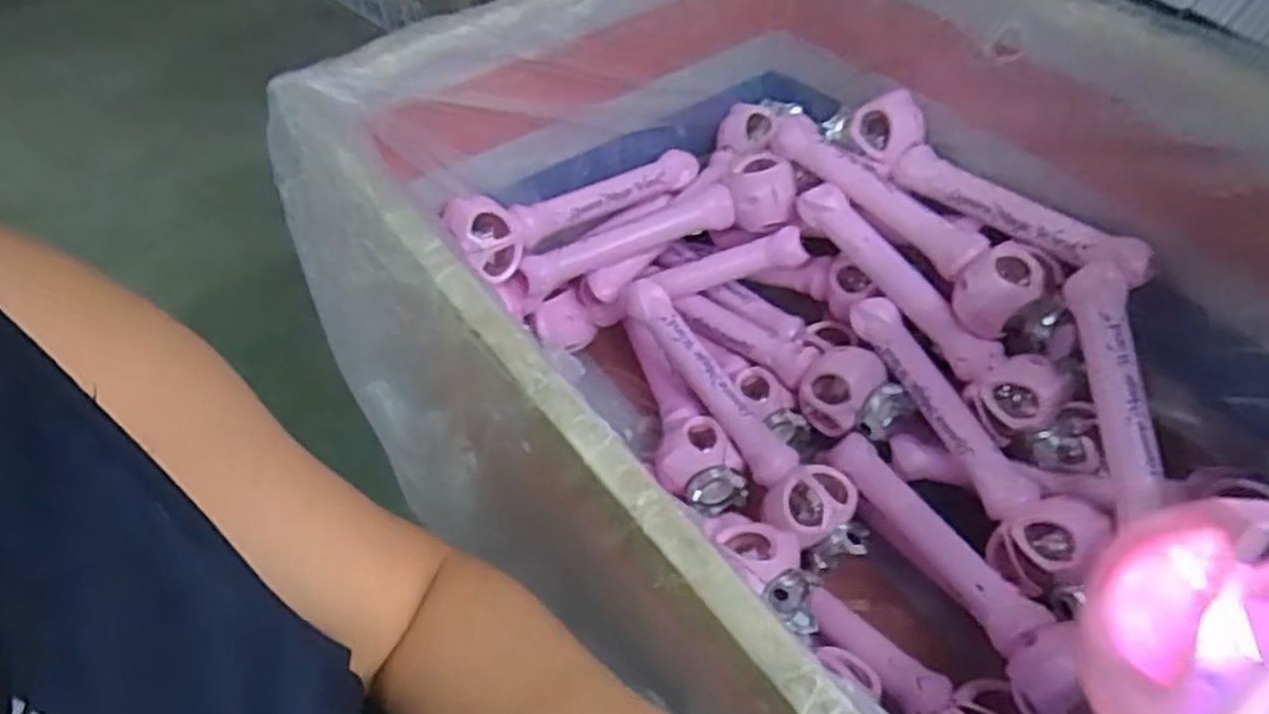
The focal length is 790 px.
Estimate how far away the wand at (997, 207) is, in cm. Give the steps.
Opposite edges: (859, 106), (1138, 286)
True span ≈ 33.0 cm
Apparent span = √((1138 − 859)² + (286 − 106)²) = 332 px
Depth = focal length × true span / apparent span = 790 × 33.0 / 332 = 78.5 cm
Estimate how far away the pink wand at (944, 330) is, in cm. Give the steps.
Opposite edges: (809, 187), (1047, 425)
True span ≈ 34.3 cm
Apparent span = √((1047 − 809)² + (425 − 187)²) = 337 px
Depth = focal length × true span / apparent span = 790 × 34.3 / 337 = 80.4 cm
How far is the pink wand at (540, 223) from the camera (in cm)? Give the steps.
Opposite edges: (444, 226), (700, 170)
True span ≈ 28.9 cm
Apparent span = √((700 − 444)² + (226 − 170)²) = 262 px
Depth = focal length × true span / apparent span = 790 × 28.9 / 262 = 87.1 cm
